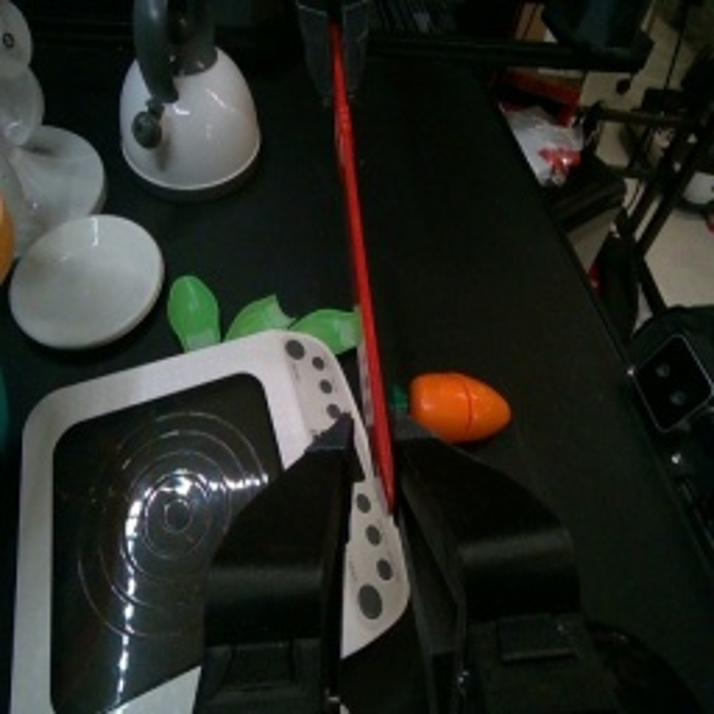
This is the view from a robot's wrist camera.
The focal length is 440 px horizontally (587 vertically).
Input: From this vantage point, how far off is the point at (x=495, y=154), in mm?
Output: 454
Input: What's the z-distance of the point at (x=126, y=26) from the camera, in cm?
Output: 47.3
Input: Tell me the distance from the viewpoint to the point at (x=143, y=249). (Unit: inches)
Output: 12.8
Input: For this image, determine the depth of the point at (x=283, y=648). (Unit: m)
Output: 0.069
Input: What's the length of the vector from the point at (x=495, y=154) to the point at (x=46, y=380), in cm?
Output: 42.1
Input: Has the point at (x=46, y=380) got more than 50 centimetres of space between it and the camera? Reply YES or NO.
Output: NO
